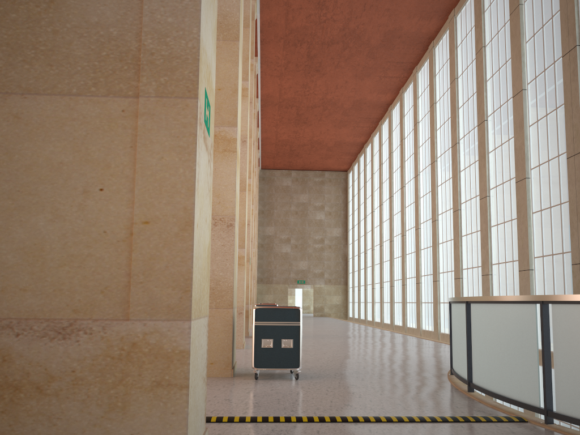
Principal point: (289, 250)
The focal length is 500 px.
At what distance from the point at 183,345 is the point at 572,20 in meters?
17.7

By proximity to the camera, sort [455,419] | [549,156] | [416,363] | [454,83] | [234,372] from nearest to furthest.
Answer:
1. [455,419]
2. [234,372]
3. [416,363]
4. [549,156]
5. [454,83]

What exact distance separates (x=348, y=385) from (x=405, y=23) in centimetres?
2455

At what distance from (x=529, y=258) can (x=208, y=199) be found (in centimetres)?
1643

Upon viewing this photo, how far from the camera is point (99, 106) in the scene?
468cm

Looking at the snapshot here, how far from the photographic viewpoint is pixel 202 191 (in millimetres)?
5133

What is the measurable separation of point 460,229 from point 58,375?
78.0 ft

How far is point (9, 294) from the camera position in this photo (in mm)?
4455

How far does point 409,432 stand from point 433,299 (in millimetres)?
23765

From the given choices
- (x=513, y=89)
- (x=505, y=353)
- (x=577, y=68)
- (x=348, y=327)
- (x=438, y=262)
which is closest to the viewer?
(x=505, y=353)

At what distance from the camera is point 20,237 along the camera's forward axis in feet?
14.8

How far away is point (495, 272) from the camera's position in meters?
21.8

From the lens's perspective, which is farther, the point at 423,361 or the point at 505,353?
the point at 423,361

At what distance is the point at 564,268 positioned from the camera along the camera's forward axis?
16.8m

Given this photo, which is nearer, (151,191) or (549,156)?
(151,191)

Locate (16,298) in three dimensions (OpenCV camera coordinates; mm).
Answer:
(-2430, 425, 4457)

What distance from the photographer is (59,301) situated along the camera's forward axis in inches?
176

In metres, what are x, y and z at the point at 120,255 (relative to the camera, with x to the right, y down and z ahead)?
(-1.54, 0.05, 4.54)

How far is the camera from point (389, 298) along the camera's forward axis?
130ft

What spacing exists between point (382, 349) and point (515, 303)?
10748 millimetres

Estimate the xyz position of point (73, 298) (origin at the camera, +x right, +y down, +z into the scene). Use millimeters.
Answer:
(-1932, 433, 4480)

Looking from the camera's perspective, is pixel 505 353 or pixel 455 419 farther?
pixel 505 353

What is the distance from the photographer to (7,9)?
4.72 meters
